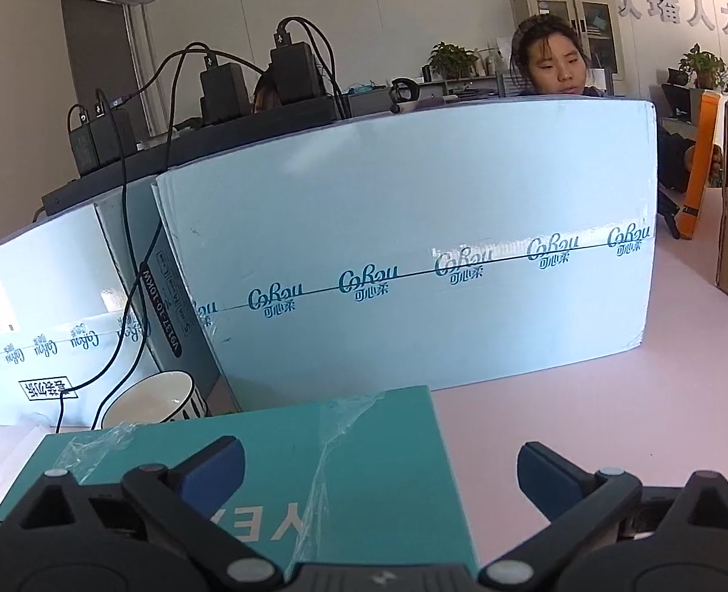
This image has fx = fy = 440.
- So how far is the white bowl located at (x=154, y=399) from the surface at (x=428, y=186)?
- 0.35 m
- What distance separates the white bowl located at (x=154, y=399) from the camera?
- 0.43 m
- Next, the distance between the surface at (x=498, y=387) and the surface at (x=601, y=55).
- 3.74 m
